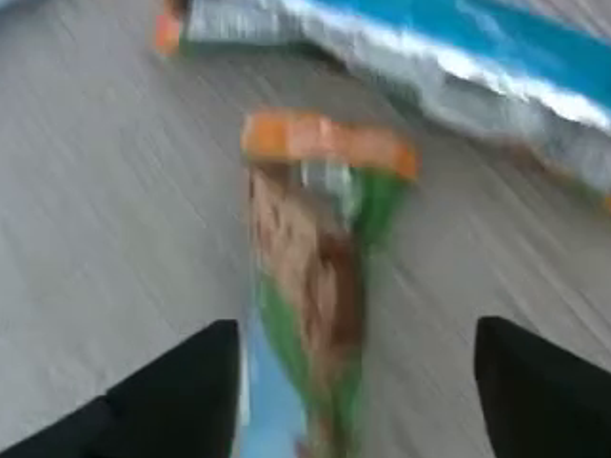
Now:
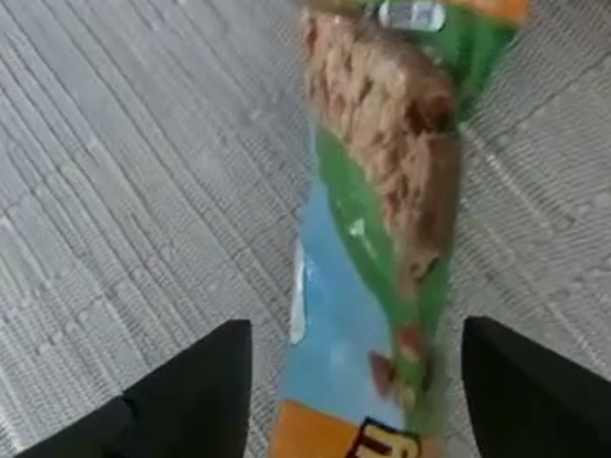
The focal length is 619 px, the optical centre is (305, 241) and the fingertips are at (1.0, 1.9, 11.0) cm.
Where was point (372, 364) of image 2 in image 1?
[295, 446]
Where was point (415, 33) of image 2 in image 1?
[330, 186]
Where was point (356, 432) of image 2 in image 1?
out of view
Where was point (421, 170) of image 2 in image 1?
[330, 289]
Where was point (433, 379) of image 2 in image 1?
[347, 454]
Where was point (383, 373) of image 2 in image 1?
[302, 454]
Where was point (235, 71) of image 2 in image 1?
[199, 212]
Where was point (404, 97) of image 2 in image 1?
[315, 238]
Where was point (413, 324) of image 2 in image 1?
[327, 412]
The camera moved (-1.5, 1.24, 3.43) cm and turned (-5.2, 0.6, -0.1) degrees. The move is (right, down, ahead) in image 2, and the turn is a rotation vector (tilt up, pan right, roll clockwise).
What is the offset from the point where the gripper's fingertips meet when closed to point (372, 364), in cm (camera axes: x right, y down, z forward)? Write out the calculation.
In image 1: (295, 446)
Lens distortion: small
Without the rotation = (295, 446) rotated by (5.2, -0.6, 0.1) degrees = (289, 385)
Disparity in x = 289 - 372 = -83 px
Pixels from centre = 289 - 305 = -16 px
Depth = (focal length * move right - pixels from centre * move ahead) / disparity = (619 * (-1.5) - (-16) * 3.43) / (-83) = (-928.5 - (-54.88)) / (-83) = -873.62 / (-83) = 10.5 cm
Right of the camera = (x - centre x) * depth / focal length = (372 - 305) * 10.5 / 619 = 1.1 cm
Down from the camera = (y - centre y) * depth / focal length = (364 - 241) * 10.5 / 619 = 2.1 cm
From the fingertips = (right, down, depth) - fingertips = (1.1, 2.1, 10.5) - (1.0, 1.9, 11.0) = (0.1, 0.2, -0.5) cm
Between the fingers? yes
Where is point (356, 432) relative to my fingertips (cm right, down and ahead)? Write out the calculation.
In image 1: out of view, so can't triangulate
Depth: about 10.5 cm
Right of the camera = (x - centre x) * depth / focal length = (356 - 305) * 10.5 / 619 = 0.9 cm
Down from the camera = (y - centre y) * depth / focal length = (432 - 241) * 10.5 / 619 = 3.2 cm
From the fingertips = (right, down, depth) - fingertips = (0.9, 3.2, 10.5) - (1.0, 1.9, 11.0) = (-0.1, 1.3, -0.5) cm
Between the fingers? maybe
